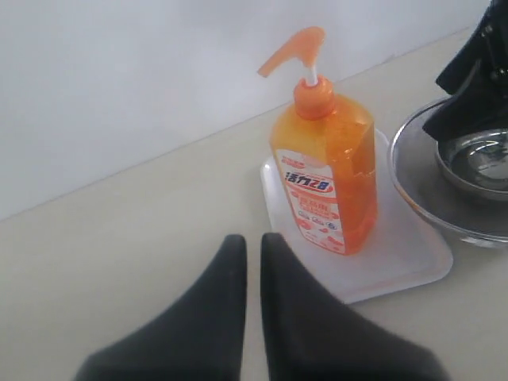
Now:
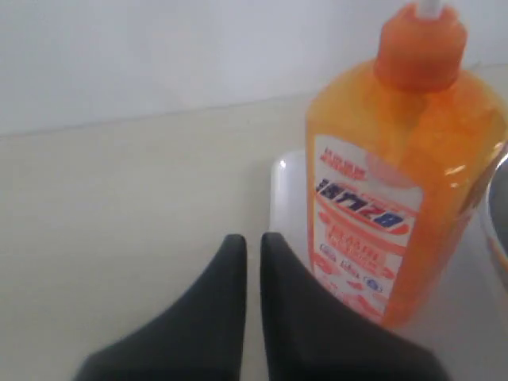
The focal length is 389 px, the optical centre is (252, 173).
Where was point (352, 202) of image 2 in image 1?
[304, 180]
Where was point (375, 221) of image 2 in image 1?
[318, 187]
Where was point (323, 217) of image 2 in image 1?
[294, 193]
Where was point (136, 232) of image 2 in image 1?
[180, 238]
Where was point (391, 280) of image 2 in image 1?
[338, 219]
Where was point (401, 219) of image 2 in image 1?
[327, 183]
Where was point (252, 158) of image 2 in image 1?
[245, 168]
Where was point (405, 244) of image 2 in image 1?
[335, 196]
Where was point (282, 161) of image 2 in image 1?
[266, 165]
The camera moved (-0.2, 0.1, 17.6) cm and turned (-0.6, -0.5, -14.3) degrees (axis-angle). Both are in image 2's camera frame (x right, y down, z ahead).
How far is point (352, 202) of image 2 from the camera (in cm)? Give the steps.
Same point in image 1: (304, 180)
Lens distortion: small
Corrected for the turn = (304, 180) rotated by (0.6, 0.5, 14.3) degrees = (305, 189)
Shift in x = 305 - 352 = -47 px
Pixels from centre = 305 - 252 = 53 px
Depth = (focal length * move right - pixels from centre * move ahead) / shift = (389 * (-0.2) - 53 * 17.6) / (-47) = (-77.8 - 932.8) / (-47) = -1010.6 / (-47) = 21.5 cm
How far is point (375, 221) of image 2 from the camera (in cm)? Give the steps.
Same point in image 1: (318, 187)
Lens distortion: small
Corrected for the turn = (318, 187) rotated by (0.6, 0.5, 14.3) degrees = (316, 199)
Shift in x = 316 - 375 = -59 px
Pixels from centre = 316 - 252 = 64 px
Depth = (focal length * move right - pixels from centre * move ahead) / shift = (389 * (-0.2) - 64 * 17.6) / (-59) = (-77.8 - 1126.4) / (-59) = -1204.2 / (-59) = 20.4 cm
